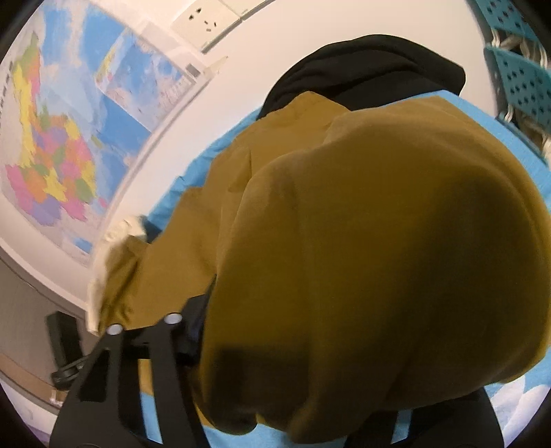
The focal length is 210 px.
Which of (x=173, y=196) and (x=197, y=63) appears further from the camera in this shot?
(x=173, y=196)

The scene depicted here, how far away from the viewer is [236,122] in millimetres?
379

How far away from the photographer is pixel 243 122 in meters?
0.367

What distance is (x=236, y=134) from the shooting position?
381mm

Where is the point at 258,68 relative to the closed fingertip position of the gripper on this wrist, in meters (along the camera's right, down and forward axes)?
(-0.032, -0.311, 0.176)

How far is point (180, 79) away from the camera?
0.302 metres

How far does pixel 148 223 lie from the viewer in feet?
1.630

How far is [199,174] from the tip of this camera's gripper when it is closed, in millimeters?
366

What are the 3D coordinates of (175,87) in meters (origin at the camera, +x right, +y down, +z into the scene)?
(-0.191, -0.257, 0.311)

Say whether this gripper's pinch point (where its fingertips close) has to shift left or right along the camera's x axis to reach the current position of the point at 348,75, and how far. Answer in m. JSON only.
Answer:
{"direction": "right", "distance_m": 0.089}

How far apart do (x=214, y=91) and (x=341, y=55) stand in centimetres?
23.9

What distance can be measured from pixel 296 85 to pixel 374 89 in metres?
0.101

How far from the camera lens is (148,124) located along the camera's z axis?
0.357 meters

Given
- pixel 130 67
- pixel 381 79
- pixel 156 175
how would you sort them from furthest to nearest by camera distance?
pixel 156 175
pixel 130 67
pixel 381 79

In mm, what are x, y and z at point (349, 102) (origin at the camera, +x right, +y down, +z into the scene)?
(87, -140, 209)

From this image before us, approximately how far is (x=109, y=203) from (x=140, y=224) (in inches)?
5.98

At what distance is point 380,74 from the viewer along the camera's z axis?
0.188 meters

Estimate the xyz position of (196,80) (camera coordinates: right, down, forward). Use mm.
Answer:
(-147, -263, 308)

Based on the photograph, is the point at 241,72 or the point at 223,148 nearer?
the point at 241,72

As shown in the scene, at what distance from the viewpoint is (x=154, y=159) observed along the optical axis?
419 mm

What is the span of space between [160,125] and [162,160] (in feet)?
0.290

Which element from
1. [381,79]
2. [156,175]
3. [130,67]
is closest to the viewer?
[381,79]

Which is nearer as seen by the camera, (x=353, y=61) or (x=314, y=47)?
(x=353, y=61)

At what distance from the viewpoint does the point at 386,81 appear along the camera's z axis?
0.184 meters

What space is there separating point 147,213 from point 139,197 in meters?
0.057

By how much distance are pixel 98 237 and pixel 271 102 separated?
2.330 ft
